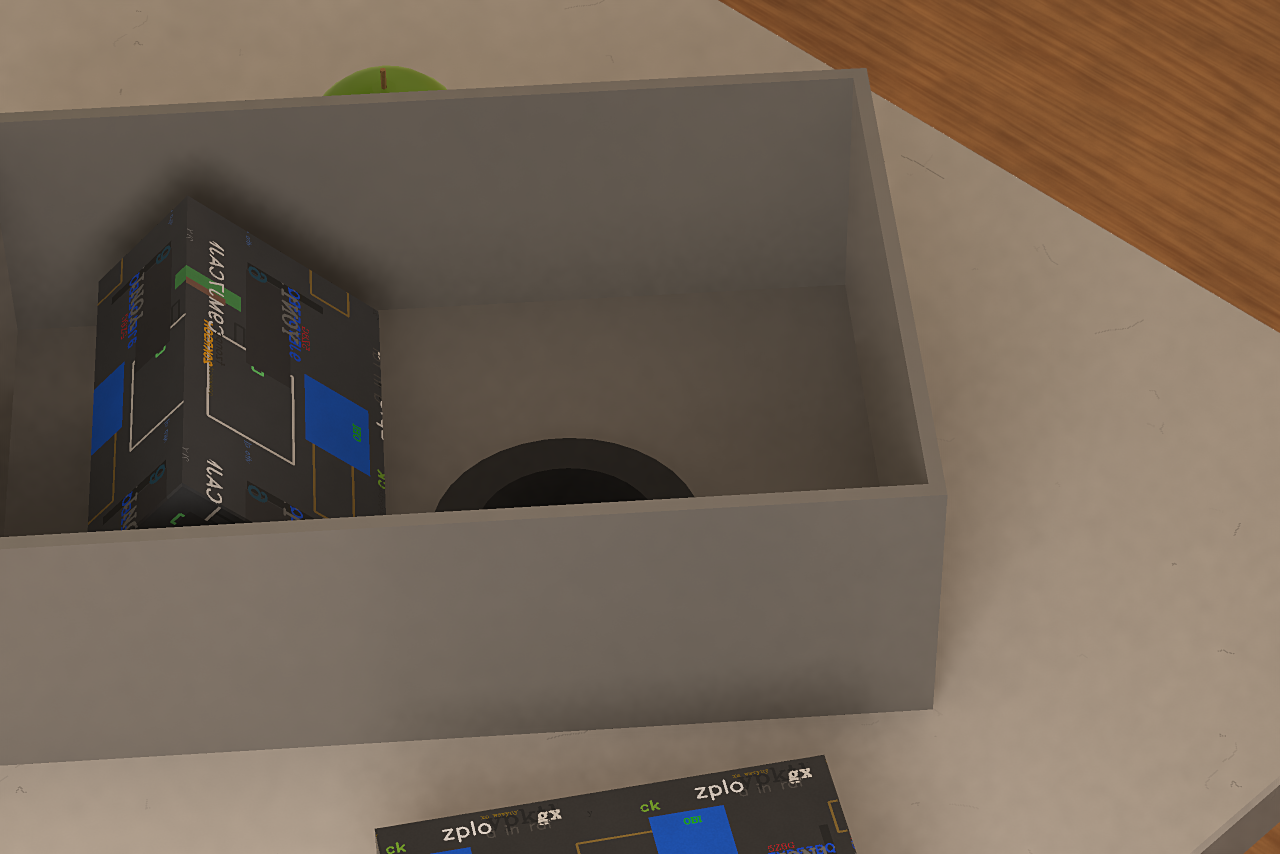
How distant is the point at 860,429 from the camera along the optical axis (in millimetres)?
1621

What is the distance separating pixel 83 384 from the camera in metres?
1.645

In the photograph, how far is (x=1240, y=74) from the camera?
122.94 inches

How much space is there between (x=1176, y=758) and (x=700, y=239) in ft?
1.089

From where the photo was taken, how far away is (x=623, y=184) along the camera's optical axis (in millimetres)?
1640

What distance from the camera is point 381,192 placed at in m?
1.633

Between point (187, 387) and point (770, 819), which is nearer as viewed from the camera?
point (770, 819)

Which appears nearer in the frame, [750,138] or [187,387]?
[187,387]

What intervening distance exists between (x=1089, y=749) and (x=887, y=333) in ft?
0.614

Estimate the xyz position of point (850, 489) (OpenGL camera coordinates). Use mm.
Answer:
(79, -24, -1428)

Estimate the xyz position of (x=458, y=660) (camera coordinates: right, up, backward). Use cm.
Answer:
(-7.0, -9.1, -146.8)

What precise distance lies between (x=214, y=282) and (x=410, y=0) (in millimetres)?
351

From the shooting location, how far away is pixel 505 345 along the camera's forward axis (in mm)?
1662

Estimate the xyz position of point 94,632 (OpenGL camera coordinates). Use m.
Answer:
(-0.208, -0.078, -1.442)

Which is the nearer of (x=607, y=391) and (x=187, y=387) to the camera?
(x=187, y=387)

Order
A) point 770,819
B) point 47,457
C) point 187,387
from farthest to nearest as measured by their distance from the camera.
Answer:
point 47,457
point 187,387
point 770,819

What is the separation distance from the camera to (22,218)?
5.340ft

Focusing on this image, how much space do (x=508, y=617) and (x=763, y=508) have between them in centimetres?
11.0

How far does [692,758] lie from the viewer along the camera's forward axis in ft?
4.889

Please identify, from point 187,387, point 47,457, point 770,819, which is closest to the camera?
point 770,819

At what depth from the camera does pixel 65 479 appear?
160.3 cm

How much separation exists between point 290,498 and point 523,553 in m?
0.108
